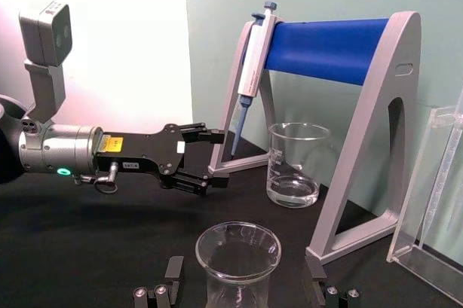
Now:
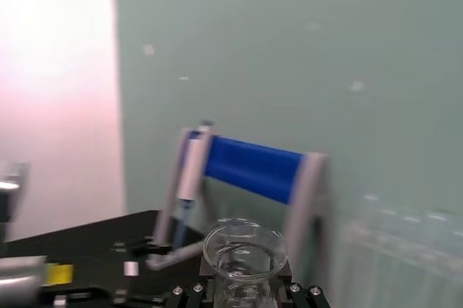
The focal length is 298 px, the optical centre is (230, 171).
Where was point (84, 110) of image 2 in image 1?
[153, 25]
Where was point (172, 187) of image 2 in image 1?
[232, 86]
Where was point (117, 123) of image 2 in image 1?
[185, 40]
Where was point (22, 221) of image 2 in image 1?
hidden
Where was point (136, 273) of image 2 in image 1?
[184, 152]
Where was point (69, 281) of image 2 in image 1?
[119, 150]
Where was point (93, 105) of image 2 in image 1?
[162, 19]
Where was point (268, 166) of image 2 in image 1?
[340, 44]
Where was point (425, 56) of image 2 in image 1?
out of view
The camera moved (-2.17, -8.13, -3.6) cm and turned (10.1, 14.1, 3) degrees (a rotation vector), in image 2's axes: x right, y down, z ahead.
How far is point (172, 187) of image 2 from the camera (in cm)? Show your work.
Same point in image 1: (232, 86)
Lens distortion: small
Without the rotation = (232, 86) rotated by (-10.1, -14.1, -3) degrees = (155, 141)
Shift in y = 141 − 187 = -46 px
Pixels from centre = 141 − 171 = -30 px
Depth = (focal length × move down − pixels from centre × move ahead) / shift = (298 × (-8.13) − (-30) × (-3.6)) / (-46) = (-2422.74 − 108) / (-46) = -2530.74 / (-46) = 55.0 cm
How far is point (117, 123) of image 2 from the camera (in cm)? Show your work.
Same point in image 1: (185, 40)
Lens distortion: small
Without the rotation = (185, 40) rotated by (-10.1, -14.1, -3) degrees = (105, 96)
Shift in y = 96 − 123 = -27 px
Pixels from centre = 96 − 171 = -75 px
Depth = (focal length × move down − pixels from centre × move ahead) / shift = (298 × (-8.13) − (-75) × (-3.6)) / (-27) = (-2422.74 − 270) / (-27) = -2692.74 / (-27) = 99.7 cm
